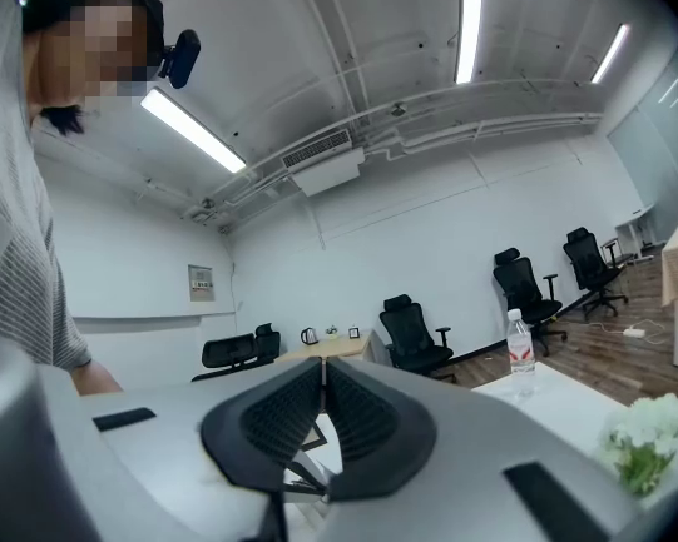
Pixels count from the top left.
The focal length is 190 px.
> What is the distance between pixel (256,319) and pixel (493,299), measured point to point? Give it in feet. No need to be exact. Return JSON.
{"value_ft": 11}
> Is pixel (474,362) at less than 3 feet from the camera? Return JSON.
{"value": false}
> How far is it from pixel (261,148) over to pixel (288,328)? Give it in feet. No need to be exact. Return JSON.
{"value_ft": 9}
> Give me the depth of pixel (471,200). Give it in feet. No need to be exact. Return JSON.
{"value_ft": 7}
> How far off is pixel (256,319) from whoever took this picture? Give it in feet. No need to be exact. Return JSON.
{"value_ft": 10}
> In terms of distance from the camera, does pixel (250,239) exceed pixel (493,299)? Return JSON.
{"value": true}
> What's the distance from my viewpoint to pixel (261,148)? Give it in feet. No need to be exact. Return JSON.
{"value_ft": 7}
